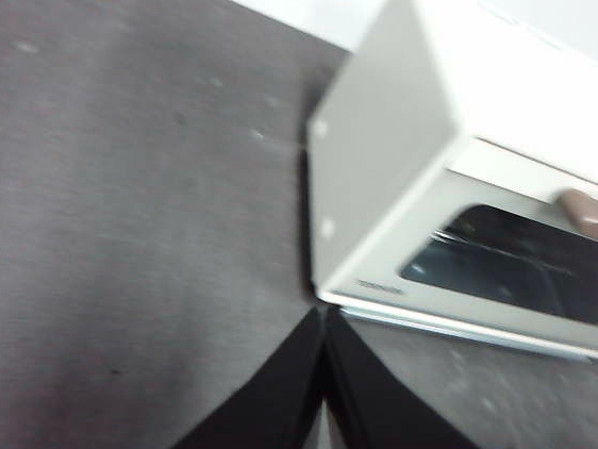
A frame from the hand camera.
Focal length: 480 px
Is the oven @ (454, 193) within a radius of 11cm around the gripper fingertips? no
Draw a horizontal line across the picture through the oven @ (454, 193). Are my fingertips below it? yes
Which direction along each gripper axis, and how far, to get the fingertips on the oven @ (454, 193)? right: 7.6cm, down: 2.3cm, forward: 16.5cm
